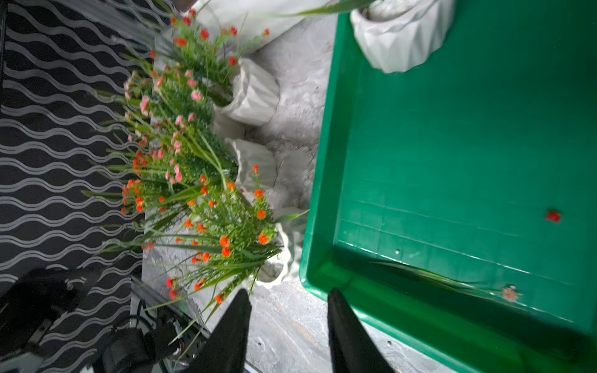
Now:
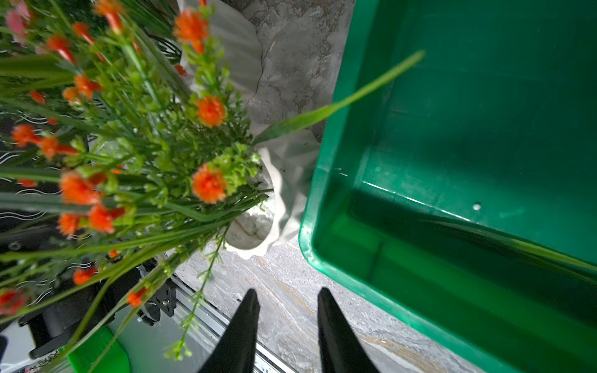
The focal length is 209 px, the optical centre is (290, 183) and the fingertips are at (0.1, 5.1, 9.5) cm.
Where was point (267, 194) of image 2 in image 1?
[280, 249]
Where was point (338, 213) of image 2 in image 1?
[324, 260]
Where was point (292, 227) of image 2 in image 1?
[295, 267]
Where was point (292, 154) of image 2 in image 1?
[294, 225]
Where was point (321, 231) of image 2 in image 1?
[312, 268]
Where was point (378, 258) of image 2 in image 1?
[349, 287]
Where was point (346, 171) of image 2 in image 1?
[327, 234]
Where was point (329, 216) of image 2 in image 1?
[318, 260]
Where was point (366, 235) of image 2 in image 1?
[341, 274]
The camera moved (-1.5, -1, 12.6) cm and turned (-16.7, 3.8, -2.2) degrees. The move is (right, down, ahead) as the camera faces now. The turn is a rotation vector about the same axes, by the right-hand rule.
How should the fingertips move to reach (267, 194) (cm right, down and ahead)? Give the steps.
Same point in image 1: (280, 249)
Lens distortion: small
With the camera's turn undone = (280, 249) rotated by (16.7, -3.8, 2.2) degrees = (265, 186)
Parallax in y = 186 - 194 = -8 px, too small to triangulate
Depth by eye ≈ 15.1 cm
Right of the camera = (x - centre x) × depth / focal length = (267 - 290) × 15.1 / 209 = -1.7 cm
Down from the camera = (y - centre y) × depth / focal length = (194 - 183) × 15.1 / 209 = 0.8 cm
From the fingertips = (right, down, depth) - fingertips = (-1.7, 0.8, 15.1) - (0.1, 5.1, 9.5) = (-1.8, -4.3, 5.6) cm
Would the fingertips close on that exact spot? no
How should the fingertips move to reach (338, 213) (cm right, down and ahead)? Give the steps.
Same point in image 1: (324, 260)
Lens distortion: small
With the camera's turn undone = (324, 260) rotated by (16.7, -3.8, 2.2) degrees = (307, 196)
Parallax in x = 307 - 338 = -31 px
Pixels from centre = 307 - 290 = 17 px
Depth = (focal length × move right - pixels from centre × move ahead) / parallax = (209 × (-1.5) - 17 × 12.6) / (-31) = (-313.5 - 214.2) / (-31) = -527.7 / (-31) = 17.0 cm
Right of the camera = (x - centre x) × depth / focal length = (338 - 290) × 17.0 / 209 = 3.9 cm
Down from the camera = (y - centre y) × depth / focal length = (213 - 183) × 17.0 / 209 = 2.4 cm
From the fingertips = (right, down, depth) - fingertips = (3.9, 2.4, 17.0) - (0.1, 5.1, 9.5) = (3.8, -2.7, 7.5) cm
Would the fingertips close on that exact spot? no
